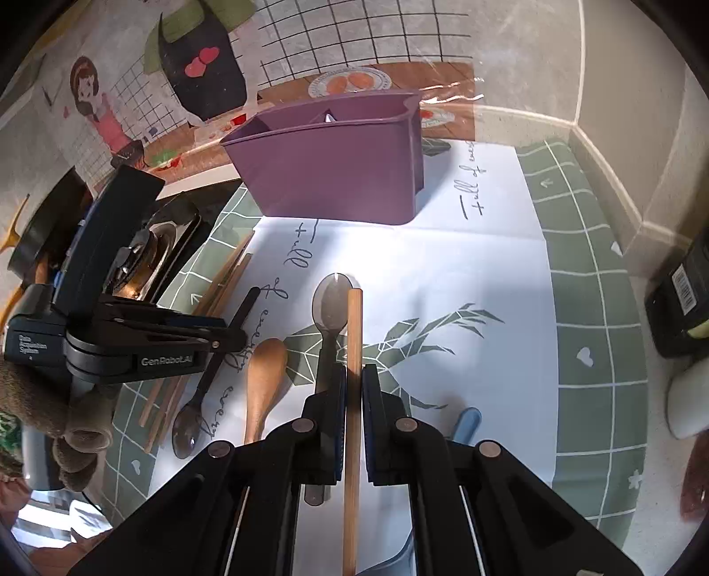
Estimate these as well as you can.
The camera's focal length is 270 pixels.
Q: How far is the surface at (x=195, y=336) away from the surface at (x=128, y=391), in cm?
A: Approximately 15.4 cm.
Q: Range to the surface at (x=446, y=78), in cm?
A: Approximately 23.8 cm.
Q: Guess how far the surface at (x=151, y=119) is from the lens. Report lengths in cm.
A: Approximately 35.0 cm.
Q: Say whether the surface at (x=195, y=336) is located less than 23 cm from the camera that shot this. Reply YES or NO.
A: YES.
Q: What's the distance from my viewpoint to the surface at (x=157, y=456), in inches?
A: Approximately 6.5 in.
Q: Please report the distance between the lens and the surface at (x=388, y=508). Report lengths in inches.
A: Approximately 4.9 in.
